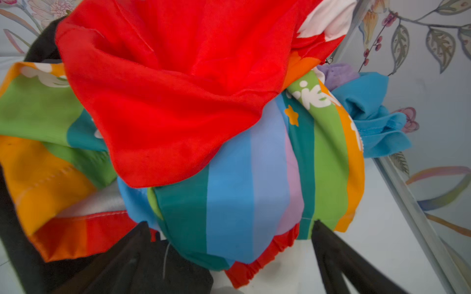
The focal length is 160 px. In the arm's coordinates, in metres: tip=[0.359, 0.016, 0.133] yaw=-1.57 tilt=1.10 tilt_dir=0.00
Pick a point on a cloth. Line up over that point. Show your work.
Cloth: at (360, 95)
Spot straight below the gripper: (227, 239)
Error right in the image ≈ 0.146 m
Error up in the image ≈ 0.127 m
Image right, in the arm's axes = (cos(yaw), sin(yaw)) = (cos(-1.57), sin(-1.57)) = (0.001, -1.000)
Image up, in the arm's axes = (-sin(yaw), cos(yaw)) = (1.000, 0.001)
Move = error right × image right + error up × image up = 0.146 × (0.001, -1.000) + 0.127 × (1.000, 0.001) = (0.127, -0.146) m
New position = tip + move = (0.359, 0.016) + (0.127, -0.146) = (0.486, -0.130) m
Distance to move = √(0.127² + (-0.146)²) = 0.194 m
Already lined up (within 0.02 m)? 0.194 ≥ 0.02, so no
